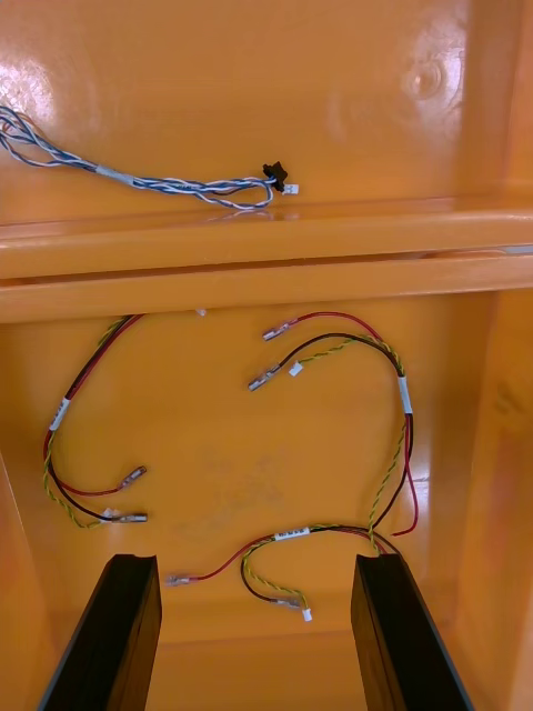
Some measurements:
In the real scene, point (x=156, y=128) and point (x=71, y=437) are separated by 7.1 in, point to point.
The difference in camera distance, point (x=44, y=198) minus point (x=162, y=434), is -1.8 in.
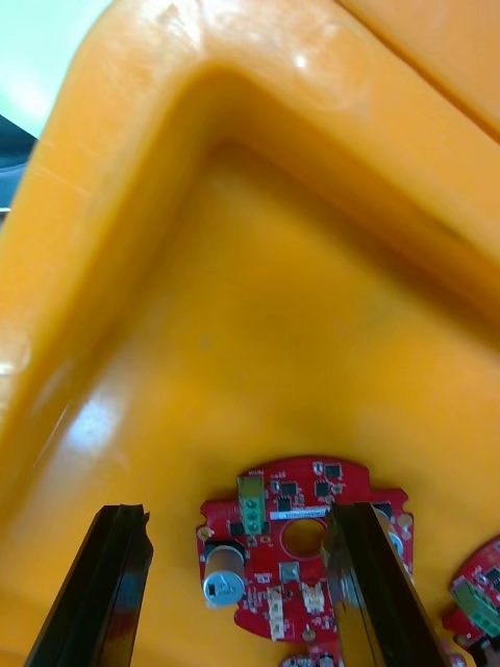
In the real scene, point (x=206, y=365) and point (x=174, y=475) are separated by 2.1 in, point to point.
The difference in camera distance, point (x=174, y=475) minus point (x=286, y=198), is 1.5 in.
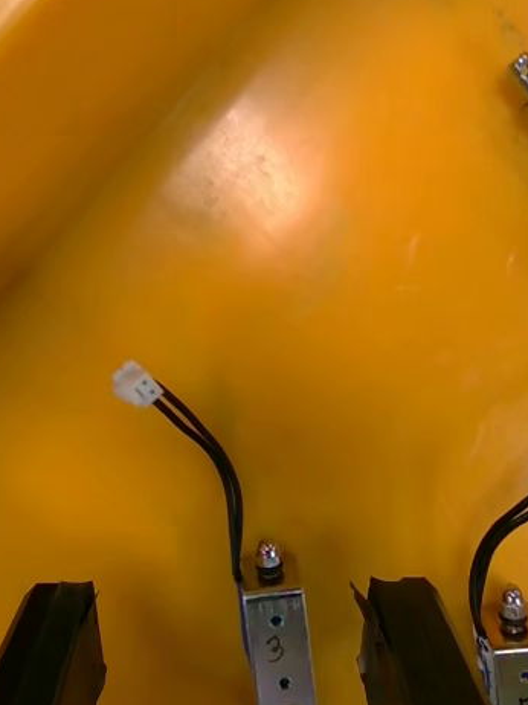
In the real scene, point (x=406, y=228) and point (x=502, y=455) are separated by 2.3 in, point to point.
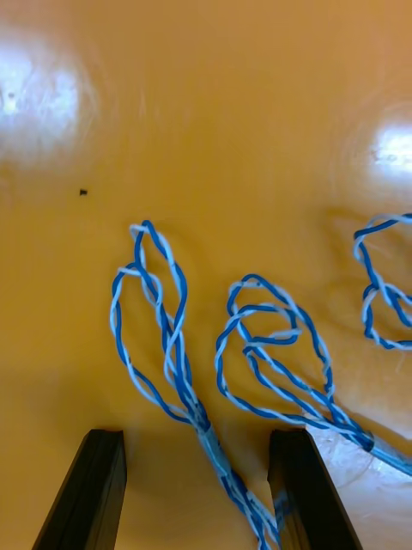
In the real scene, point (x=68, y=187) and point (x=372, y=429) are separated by 4.1 in, point to point.
